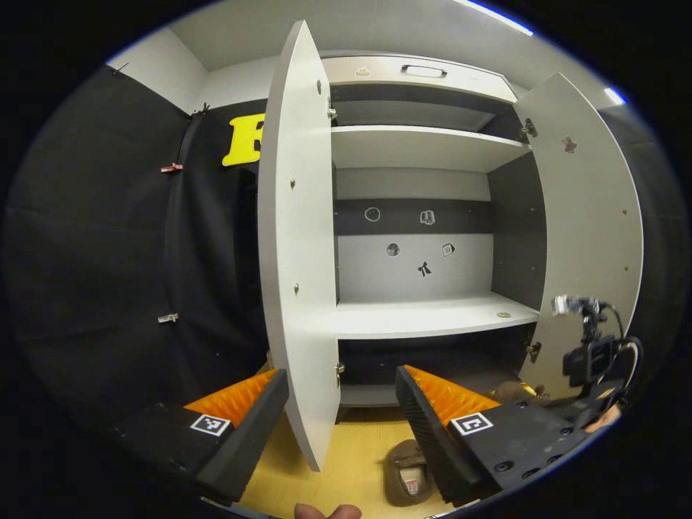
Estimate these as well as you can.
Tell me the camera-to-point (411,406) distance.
10 cm

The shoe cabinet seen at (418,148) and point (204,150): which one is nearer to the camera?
The shoe cabinet seen at (418,148)

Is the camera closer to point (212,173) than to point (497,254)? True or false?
False

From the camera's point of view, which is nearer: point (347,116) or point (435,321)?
Point (435,321)

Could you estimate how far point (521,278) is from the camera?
47 cm

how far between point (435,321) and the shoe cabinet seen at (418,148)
45 cm

